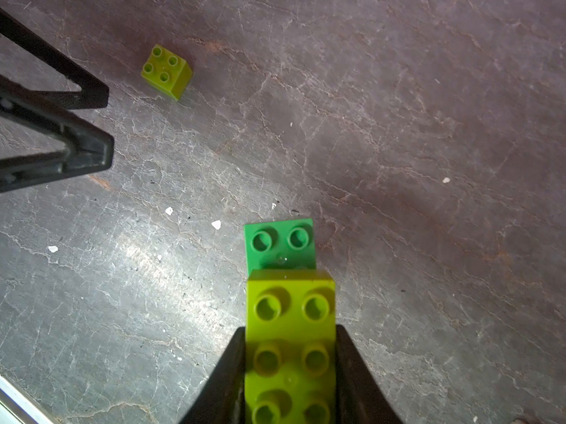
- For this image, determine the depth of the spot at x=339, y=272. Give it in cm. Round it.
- Its depth is about 24 cm.
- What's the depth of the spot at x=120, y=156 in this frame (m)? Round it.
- Close to 0.24 m.
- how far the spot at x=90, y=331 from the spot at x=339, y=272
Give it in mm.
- 251 mm or so.
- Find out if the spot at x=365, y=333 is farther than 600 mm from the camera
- no
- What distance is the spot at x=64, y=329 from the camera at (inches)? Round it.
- 9 in or so.
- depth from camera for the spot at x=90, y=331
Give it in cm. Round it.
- About 24 cm.
